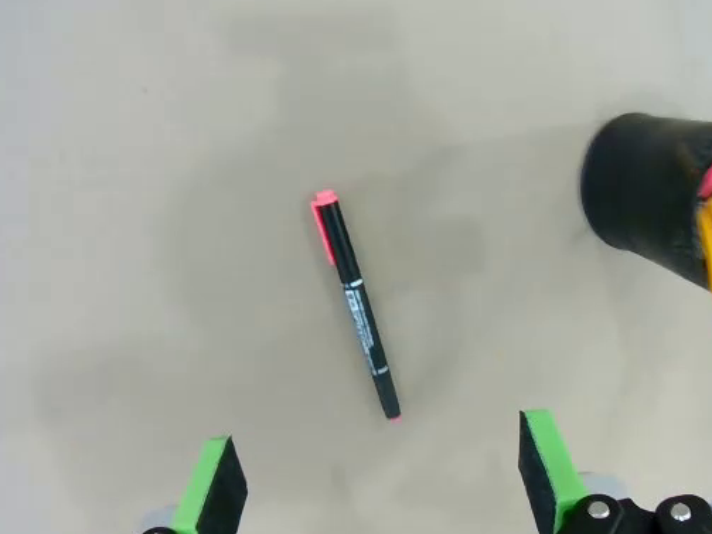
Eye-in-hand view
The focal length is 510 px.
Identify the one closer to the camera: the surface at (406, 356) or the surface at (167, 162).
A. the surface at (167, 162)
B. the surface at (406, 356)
A

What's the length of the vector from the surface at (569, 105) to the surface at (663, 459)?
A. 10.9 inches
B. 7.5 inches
A

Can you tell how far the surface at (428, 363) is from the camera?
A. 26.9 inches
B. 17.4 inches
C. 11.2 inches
C

